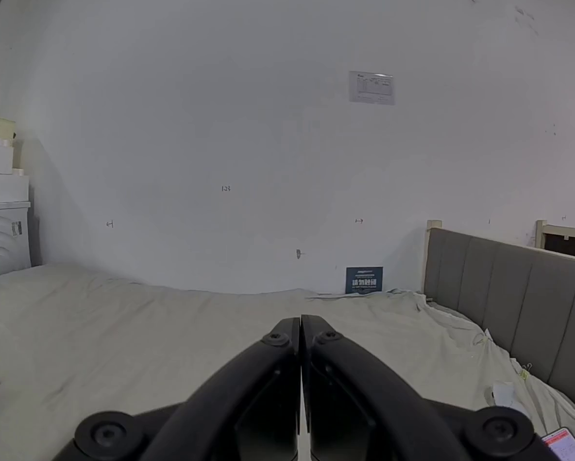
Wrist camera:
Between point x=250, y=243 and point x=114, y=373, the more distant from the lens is point x=250, y=243.
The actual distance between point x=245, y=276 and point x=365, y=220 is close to 61 centimetres.
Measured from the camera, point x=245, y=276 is 127 centimetres away.
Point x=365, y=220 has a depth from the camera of 123 centimetres.
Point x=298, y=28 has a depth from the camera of 112 centimetres.
